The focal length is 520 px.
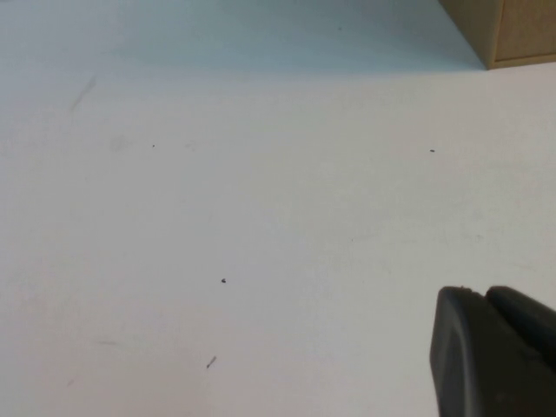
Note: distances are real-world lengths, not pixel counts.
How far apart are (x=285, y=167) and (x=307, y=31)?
0.22 m

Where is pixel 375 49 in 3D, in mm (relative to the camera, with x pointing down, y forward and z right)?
(-153, 486, 95)

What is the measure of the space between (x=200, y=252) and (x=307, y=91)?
0.638 ft

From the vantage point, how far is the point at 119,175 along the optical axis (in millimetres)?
377

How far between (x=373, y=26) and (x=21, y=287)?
398 millimetres

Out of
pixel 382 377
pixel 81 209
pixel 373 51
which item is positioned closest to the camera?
pixel 382 377

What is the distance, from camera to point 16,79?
50.8 cm

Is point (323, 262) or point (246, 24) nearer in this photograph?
point (323, 262)

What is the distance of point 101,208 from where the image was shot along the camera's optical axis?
1.151 ft

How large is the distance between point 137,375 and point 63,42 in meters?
0.44

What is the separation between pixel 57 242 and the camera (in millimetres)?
329

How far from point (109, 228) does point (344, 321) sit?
0.534 ft

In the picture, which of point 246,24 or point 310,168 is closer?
point 310,168

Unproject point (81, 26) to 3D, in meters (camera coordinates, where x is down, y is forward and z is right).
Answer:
(-0.212, 0.595, -0.214)

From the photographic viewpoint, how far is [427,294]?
271 millimetres

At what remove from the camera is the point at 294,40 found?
1.699 ft

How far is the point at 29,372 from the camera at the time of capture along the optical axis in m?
0.26

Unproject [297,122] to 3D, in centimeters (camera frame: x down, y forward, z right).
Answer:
(-7.2, 40.8, 1.9)

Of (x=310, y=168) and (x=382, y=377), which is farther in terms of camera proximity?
(x=310, y=168)

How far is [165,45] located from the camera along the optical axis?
53.5 centimetres

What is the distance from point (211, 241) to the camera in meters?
0.32

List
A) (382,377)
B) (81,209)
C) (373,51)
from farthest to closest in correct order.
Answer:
(373,51) > (81,209) > (382,377)

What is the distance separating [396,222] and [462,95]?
0.511 ft
